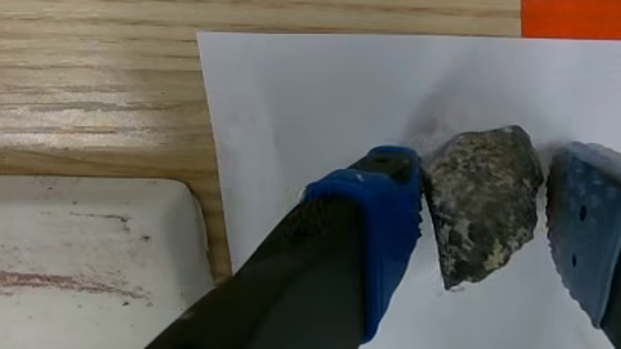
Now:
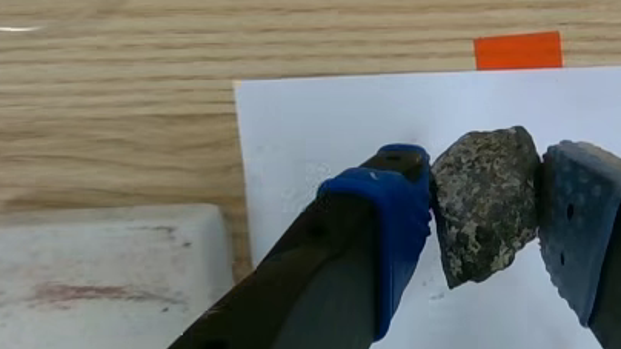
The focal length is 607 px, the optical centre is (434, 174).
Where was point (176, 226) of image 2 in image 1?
[130, 216]
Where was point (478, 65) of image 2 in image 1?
[524, 30]
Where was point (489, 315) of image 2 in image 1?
[507, 317]
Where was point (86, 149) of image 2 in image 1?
[15, 105]
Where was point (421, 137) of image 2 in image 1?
[441, 116]
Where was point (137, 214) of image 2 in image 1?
[84, 193]
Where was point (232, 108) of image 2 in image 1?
[197, 65]
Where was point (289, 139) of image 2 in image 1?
[272, 107]
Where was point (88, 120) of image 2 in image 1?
[12, 69]
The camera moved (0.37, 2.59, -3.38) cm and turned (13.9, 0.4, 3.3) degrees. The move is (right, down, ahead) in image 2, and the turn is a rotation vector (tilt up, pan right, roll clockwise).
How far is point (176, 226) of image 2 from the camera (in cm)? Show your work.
Match in image 1: (130, 216)
Lens distortion: small
Corrected for the turn = (130, 216) rotated by (-13.9, -0.4, -3.3) degrees = (116, 389)
Disparity in y = 389 - 226 = 163 px
Pixels from centre = 389 - 174 = 215 px
Depth = (focal length · move down - pixels from centre · move ahead) / disparity = (607 · 2.59 - 215 · (-3.38)) / 163 = (1572.13 - (-726.7)) / 163 = 2298.83 / 163 = 14.1 cm
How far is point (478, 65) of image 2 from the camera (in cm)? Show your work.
Match in image 1: (524, 30)
Lens distortion: small
Corrected for the turn = (524, 30) rotated by (-13.9, -0.4, -3.3) degrees = (513, 175)
Disparity in y = 175 - 65 = 110 px
Pixels from centre = 175 - 174 = 1 px
Depth = (focal length · move down - pixels from centre · move ahead) / disparity = (607 · 2.59 - 1 · (-3.38)) / 110 = (1572.13 - (-3.38)) / 110 = 1575.51 / 110 = 14.3 cm
